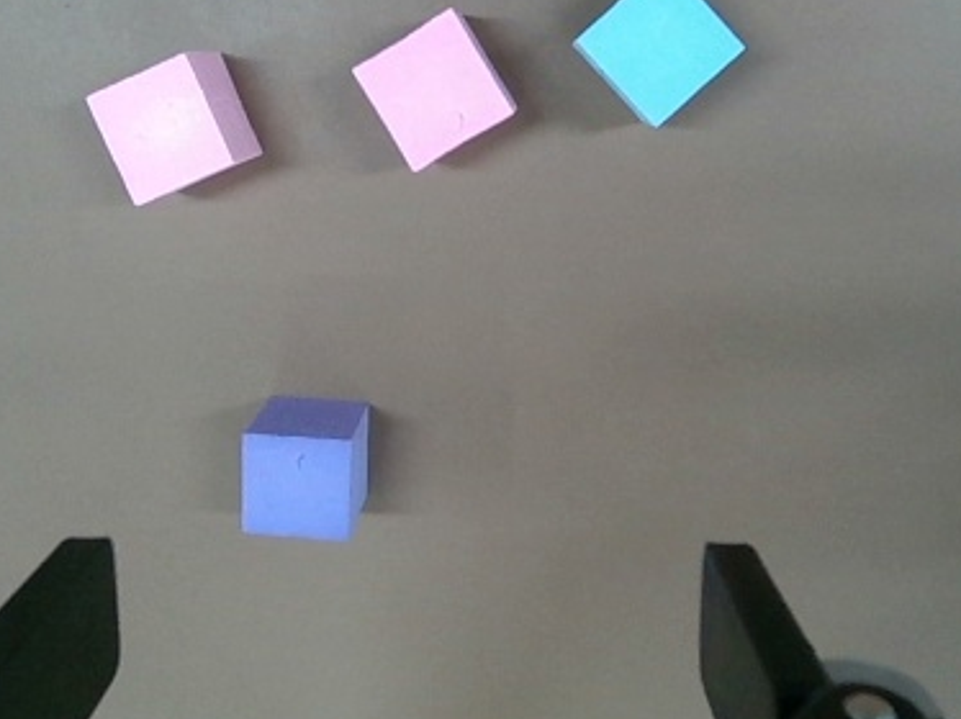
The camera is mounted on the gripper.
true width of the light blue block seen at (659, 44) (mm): 61
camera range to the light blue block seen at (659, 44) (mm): 493
